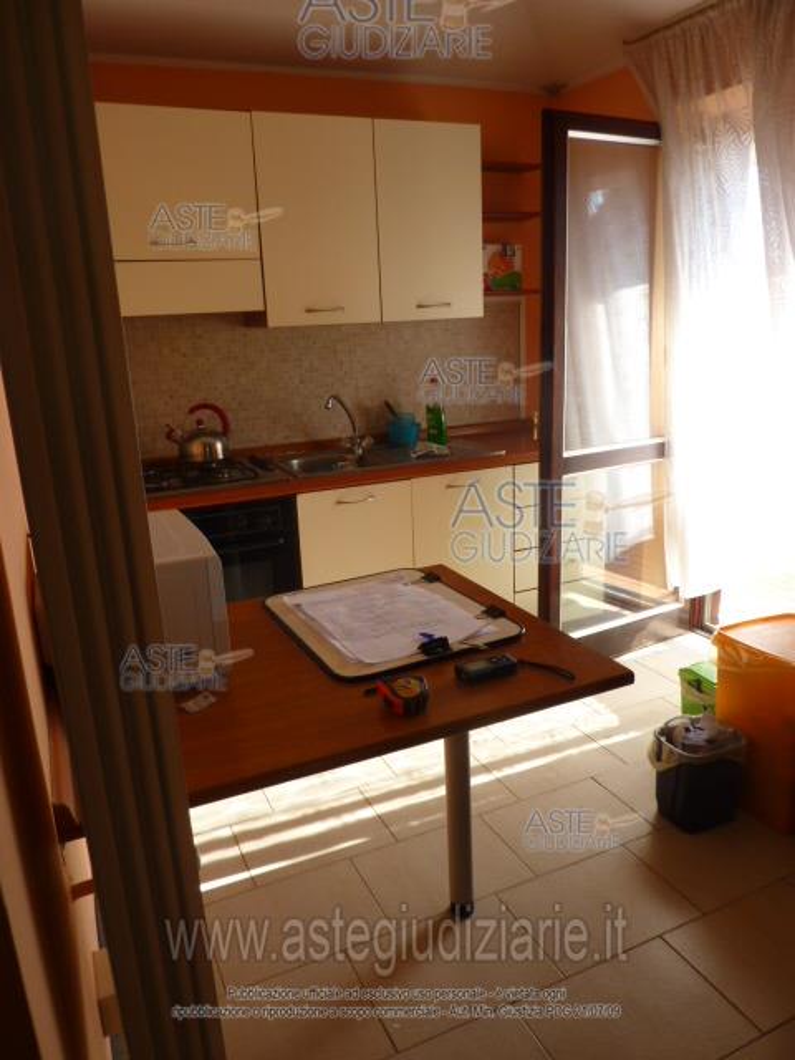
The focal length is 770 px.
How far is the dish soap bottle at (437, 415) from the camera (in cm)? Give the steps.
Edges: (432, 375), (438, 447)
Physical span ≈ 30.9 cm
Apparent span = √((438 - 432)² + (447 - 375)²) = 72 px
Distance = focal length · physical span / apparent span = 770 · 30.9 / 72 = 330.5 cm
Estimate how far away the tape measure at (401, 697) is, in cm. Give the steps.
Edges: (367, 693), (428, 693)
Physical span ≈ 10.5 cm
Apparent span = 428 - 367 = 61 px
Distance = focal length · physical span / apparent span = 770 · 10.5 / 61 = 132.5 cm
